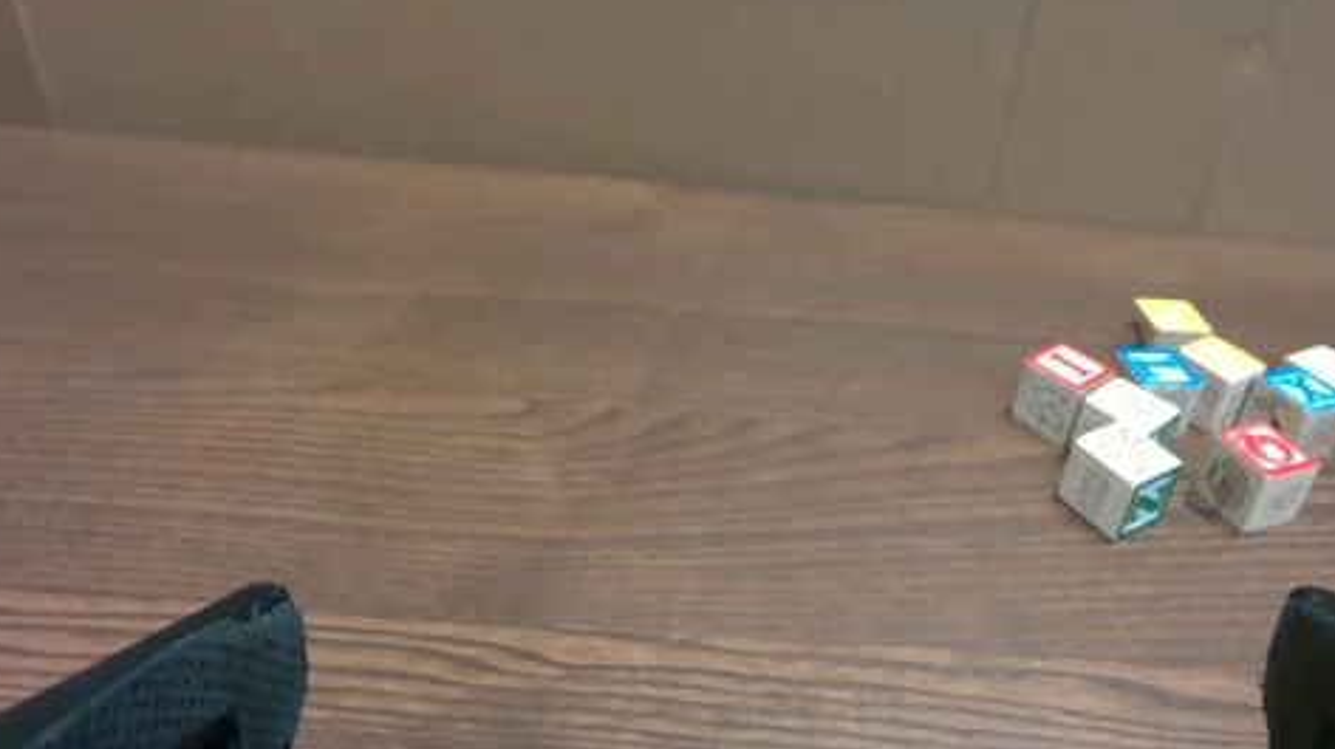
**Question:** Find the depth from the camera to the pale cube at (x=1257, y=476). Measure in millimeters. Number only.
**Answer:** 359

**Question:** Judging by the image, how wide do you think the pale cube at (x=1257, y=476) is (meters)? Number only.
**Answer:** 0.040

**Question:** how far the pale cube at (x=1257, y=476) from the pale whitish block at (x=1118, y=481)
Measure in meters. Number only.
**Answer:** 0.060

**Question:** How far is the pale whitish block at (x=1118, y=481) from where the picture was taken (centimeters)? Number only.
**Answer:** 34.8

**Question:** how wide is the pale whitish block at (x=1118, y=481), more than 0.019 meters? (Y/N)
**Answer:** Y.

